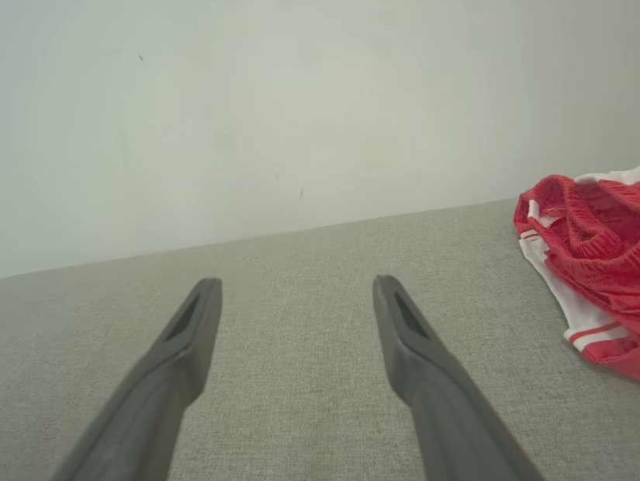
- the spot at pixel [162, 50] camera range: 0.57 meters.
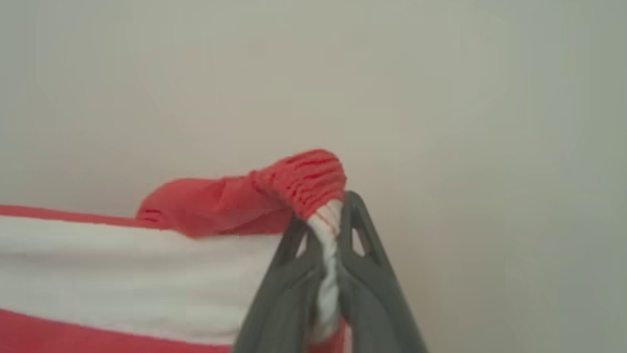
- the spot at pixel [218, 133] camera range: 0.31 meters.
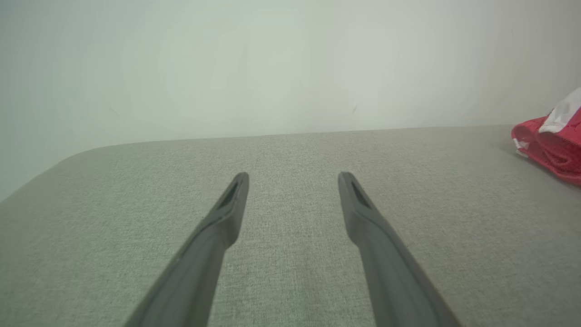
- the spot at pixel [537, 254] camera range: 0.19 meters.
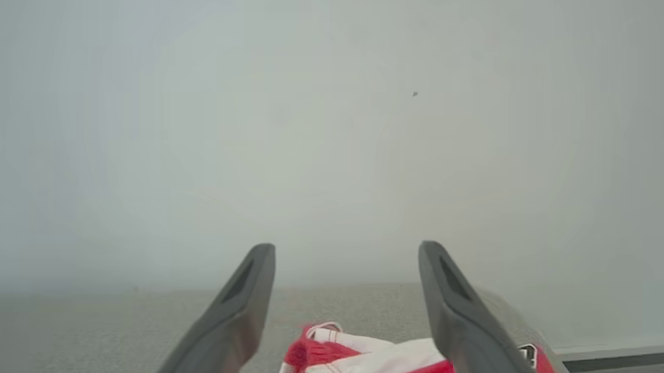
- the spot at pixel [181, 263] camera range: 0.54 meters.
